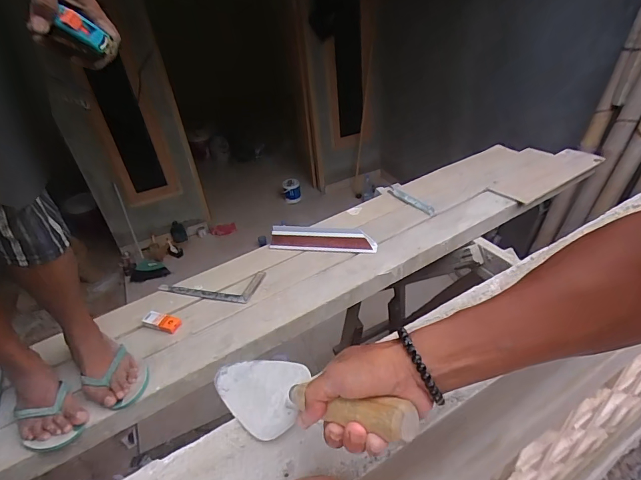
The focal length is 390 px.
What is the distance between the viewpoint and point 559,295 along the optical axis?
0.989ft

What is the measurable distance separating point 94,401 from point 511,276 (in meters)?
0.843

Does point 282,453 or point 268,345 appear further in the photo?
point 268,345

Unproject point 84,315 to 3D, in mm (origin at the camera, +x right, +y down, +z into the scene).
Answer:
(-515, 164, 856)

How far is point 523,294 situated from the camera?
319mm

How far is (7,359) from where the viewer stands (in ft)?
2.552

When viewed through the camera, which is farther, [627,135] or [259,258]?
[627,135]

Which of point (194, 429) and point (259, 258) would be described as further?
point (194, 429)

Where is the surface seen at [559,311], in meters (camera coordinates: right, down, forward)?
(0.181, 0.054, 0.297)

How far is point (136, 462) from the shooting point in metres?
1.932

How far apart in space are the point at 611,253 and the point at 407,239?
0.875 metres

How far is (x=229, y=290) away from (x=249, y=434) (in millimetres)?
701

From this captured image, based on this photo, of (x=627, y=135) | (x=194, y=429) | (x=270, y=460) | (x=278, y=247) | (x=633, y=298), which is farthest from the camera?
(x=194, y=429)

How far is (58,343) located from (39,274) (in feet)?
0.973

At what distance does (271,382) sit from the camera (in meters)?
0.458

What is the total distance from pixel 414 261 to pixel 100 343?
0.813m

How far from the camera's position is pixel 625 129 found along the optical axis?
62.34 inches

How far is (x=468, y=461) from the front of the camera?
613mm

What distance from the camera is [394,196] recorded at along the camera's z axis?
139.1cm

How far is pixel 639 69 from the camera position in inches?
59.48

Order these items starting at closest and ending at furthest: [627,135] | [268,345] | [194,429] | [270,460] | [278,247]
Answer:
[270,460], [268,345], [278,247], [627,135], [194,429]

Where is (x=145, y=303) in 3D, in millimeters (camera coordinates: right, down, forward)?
(-480, 173, 1080)

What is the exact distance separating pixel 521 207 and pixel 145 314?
3.877 feet
